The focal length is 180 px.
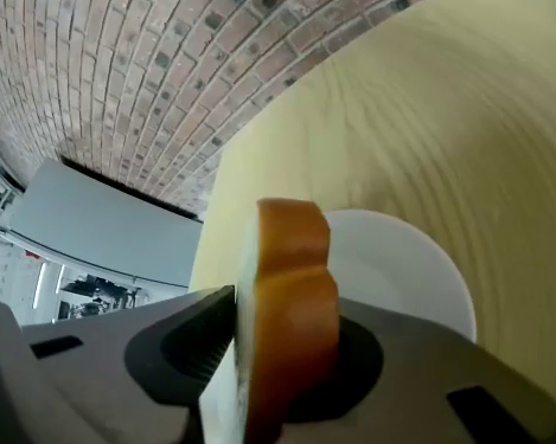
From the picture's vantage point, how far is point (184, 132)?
578mm

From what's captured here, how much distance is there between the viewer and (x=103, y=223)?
807mm

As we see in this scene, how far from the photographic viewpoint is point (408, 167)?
0.356ft

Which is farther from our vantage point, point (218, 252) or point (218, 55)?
point (218, 55)

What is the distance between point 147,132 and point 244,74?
0.48m

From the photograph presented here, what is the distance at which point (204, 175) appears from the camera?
2.806 ft

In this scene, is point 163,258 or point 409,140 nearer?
point 409,140

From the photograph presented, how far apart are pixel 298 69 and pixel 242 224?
44.0 centimetres

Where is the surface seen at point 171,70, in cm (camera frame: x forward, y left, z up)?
(34.8, 29.2, 43.0)

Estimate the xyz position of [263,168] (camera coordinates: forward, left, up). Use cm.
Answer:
(23.2, 1.8, 7.1)

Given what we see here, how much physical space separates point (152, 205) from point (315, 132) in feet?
4.28

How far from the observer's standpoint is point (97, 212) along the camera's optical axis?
0.78 meters

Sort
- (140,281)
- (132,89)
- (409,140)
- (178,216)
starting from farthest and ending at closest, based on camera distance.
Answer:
(178,216) > (140,281) > (132,89) > (409,140)

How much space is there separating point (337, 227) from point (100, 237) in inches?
50.67

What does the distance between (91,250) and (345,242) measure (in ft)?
4.24

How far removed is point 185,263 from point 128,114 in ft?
3.44

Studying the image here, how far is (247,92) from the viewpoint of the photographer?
443mm

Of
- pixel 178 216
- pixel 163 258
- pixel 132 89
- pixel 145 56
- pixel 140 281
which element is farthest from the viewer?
pixel 178 216

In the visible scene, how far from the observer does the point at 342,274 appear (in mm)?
115

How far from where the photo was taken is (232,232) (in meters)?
0.23

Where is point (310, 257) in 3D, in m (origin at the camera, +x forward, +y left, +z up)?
(0.070, -0.013, -0.014)

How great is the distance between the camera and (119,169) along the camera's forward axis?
0.81 metres

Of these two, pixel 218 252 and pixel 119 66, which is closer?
pixel 218 252
